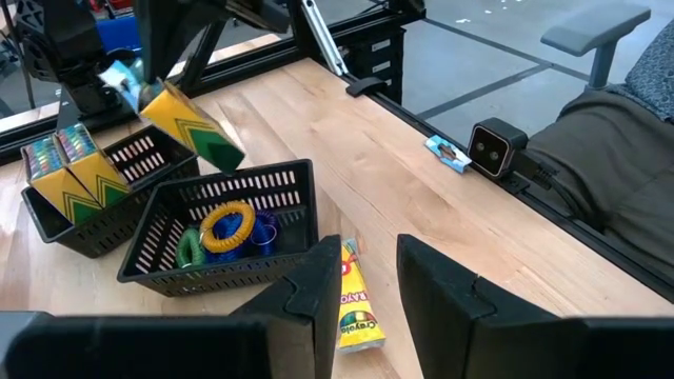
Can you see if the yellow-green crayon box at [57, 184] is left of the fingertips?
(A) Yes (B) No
A
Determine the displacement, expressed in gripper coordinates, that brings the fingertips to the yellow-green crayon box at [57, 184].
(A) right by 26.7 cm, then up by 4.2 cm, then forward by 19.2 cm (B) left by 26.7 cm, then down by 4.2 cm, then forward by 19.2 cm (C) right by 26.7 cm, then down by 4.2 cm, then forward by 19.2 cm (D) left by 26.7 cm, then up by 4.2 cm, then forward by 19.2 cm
B
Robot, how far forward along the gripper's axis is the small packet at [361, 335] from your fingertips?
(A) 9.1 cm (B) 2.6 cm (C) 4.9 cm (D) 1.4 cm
A
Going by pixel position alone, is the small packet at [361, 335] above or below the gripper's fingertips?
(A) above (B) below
B
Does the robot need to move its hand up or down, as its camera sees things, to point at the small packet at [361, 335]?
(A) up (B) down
B
